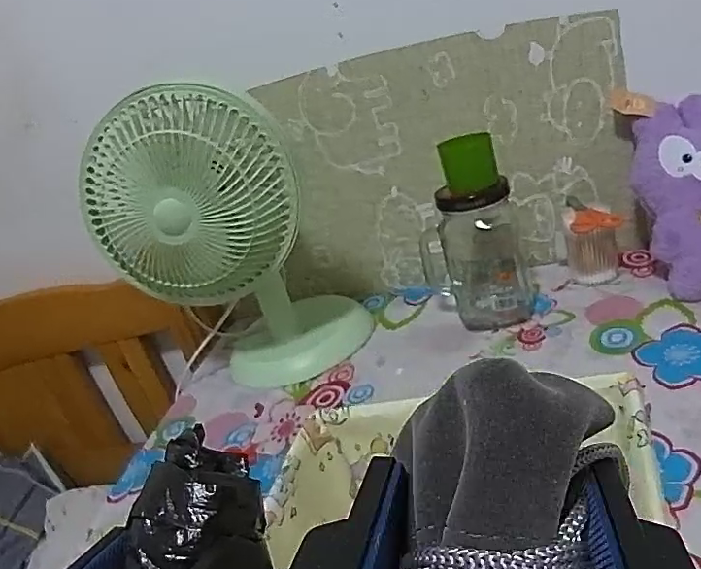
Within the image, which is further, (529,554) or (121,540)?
(121,540)

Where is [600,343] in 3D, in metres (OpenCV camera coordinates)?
(0.223, 0.052, 0.501)

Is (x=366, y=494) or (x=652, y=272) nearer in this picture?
(x=366, y=494)

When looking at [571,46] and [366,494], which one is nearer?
[366,494]

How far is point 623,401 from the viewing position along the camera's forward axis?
292 millimetres

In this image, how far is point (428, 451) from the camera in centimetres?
10.6

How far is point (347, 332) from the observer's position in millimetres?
652

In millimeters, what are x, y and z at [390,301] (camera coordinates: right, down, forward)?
(49, 21, 726)

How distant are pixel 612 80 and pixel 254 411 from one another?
51.8 cm

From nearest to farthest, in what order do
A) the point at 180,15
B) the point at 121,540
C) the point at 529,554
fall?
the point at 529,554
the point at 121,540
the point at 180,15

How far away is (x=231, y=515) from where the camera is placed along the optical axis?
0.482 ft

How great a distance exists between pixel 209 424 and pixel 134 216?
0.223 m

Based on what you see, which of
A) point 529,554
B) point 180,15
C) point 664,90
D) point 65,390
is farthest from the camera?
point 65,390

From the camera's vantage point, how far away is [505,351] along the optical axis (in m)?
0.542

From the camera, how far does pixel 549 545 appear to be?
3.41 inches

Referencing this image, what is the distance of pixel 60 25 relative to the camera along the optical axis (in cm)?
70.6

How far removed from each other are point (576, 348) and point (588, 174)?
23.8 cm

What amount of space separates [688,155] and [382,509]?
21.81 inches

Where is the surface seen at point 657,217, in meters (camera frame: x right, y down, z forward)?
(0.303, -0.072, 0.540)

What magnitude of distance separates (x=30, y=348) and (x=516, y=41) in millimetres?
873

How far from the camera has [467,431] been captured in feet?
0.328

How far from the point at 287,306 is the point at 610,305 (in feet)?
1.130

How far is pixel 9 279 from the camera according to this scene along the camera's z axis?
0.904 meters
